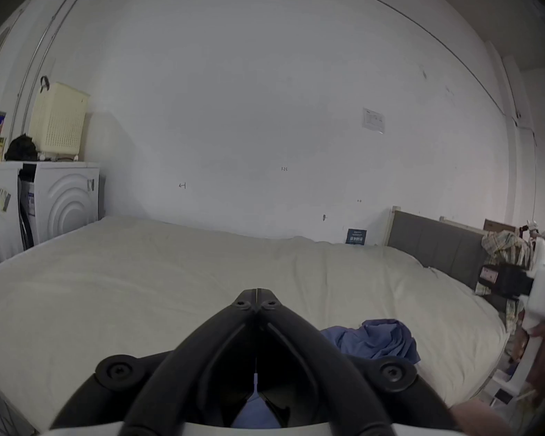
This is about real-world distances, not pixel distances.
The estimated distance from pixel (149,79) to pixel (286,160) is 115.6 cm.
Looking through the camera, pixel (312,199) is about 132.7 cm away.
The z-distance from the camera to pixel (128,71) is 91.1 cm.
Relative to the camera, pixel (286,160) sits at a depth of 124.6 cm.
